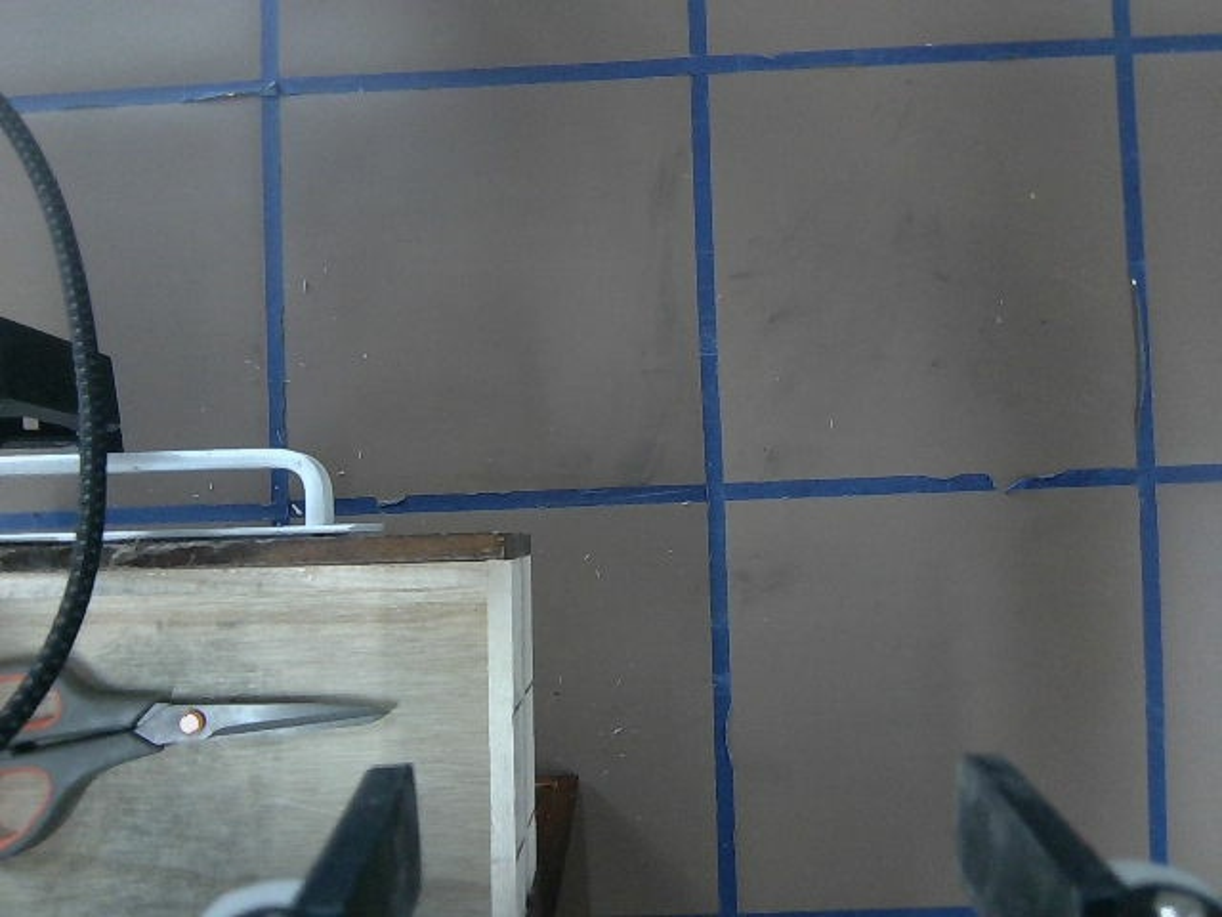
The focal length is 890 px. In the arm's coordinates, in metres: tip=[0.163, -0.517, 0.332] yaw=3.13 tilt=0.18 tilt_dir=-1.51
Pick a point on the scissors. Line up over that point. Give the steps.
Scissors: pixel (90, 726)
Going straight down, the gripper lands at: (652, 609)
Gap right in the image ≈ -0.235 m
Gap up in the image ≈ -0.032 m
Image right, in the arm's axes = (cos(yaw), sin(yaw)) = (cos(3.13), sin(3.13)) = (-1.000, 0.012)
Image up, in the arm's axes = (-sin(yaw), cos(yaw)) = (-0.012, -1.000)
Move = gap right × image right + gap up × image up = -0.235 × (-1.000, 0.012) + (-0.032) × (-0.012, -1.000) = (0.235, 0.029) m
New position = tip + move = (0.163, -0.517) + (0.235, 0.029) = (0.398, -0.488) m
Length of the move = √(0.235² + 0.029²) = 0.237 m
Lined up already (within 0.02 m)? 0.237 ≥ 0.02, so no
